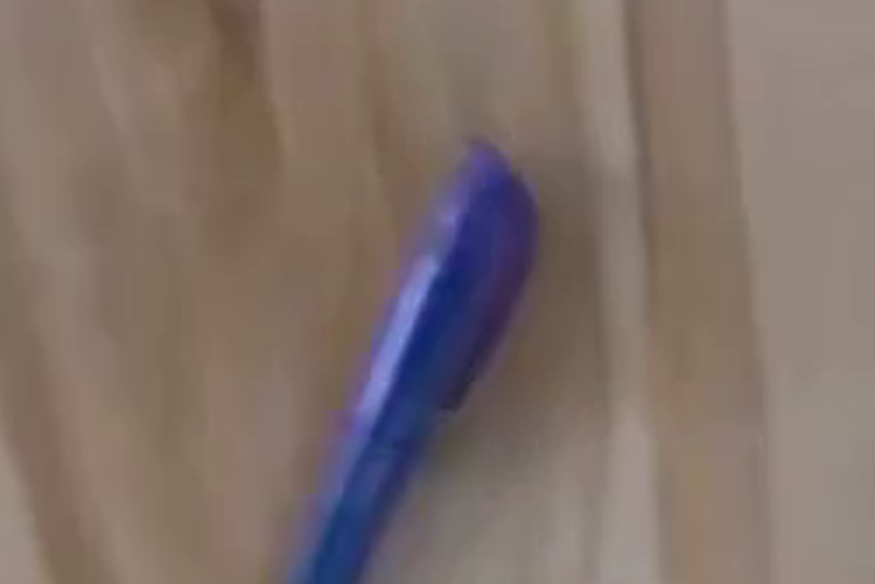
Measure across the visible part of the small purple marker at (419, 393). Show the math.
Actual size ≈ 1.3 cm
Edges: (366, 369), (452, 408)
Size in the image = sqrt((452 - 366)^2 + (408 - 369)^2) = 94 px
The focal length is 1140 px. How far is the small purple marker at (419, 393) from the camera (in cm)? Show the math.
Depth = focal length * actual size / size in the image = 1140 * 1.3 / 94 = 15.8 cm
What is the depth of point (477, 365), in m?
0.155
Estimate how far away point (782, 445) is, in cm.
16.0
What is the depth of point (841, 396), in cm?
15.8
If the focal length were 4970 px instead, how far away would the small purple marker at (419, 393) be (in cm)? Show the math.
Depth = focal length * actual size / size in the image = 4970 * 1.3 / 94 = 68.7 cm
